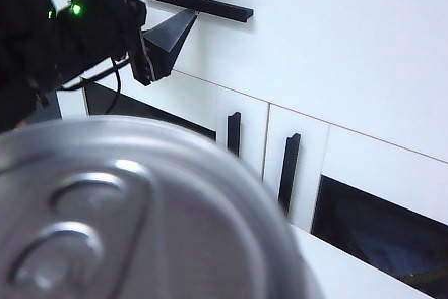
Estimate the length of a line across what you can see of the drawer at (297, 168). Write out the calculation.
True size ≈ 6.9 cm
Endpoints: (264, 163), (320, 172)
Size in pixels = √((320 − 264)² + (172 − 163)²) = 57 px
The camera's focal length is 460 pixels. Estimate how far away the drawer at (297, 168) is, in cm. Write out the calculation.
Distance from the camera = focal length × true size ÷ size in pixels = 460 × 6.9 ÷ 57 = 55.7 cm
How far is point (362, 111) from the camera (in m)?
0.453
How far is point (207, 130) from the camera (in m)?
0.610
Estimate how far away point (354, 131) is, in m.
0.469
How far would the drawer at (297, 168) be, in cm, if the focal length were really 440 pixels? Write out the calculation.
Distance from the camera = focal length × true size ÷ size in pixels = 440 × 6.9 ÷ 57 = 53.3 cm
